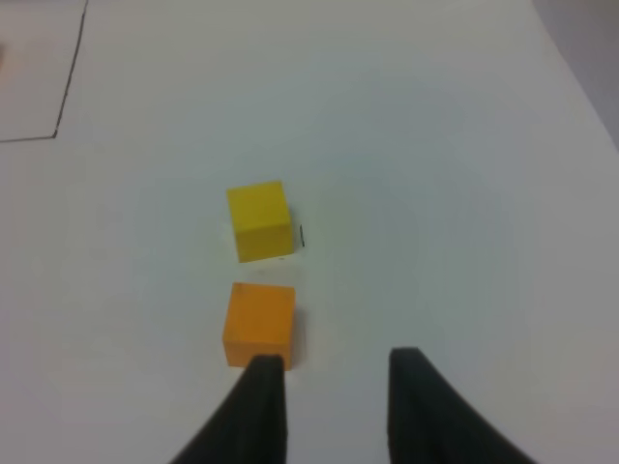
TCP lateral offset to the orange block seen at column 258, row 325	left by 0.03 metres
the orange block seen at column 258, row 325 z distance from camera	0.36 metres
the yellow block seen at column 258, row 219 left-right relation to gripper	left
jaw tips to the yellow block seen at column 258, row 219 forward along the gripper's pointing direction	0.28 metres
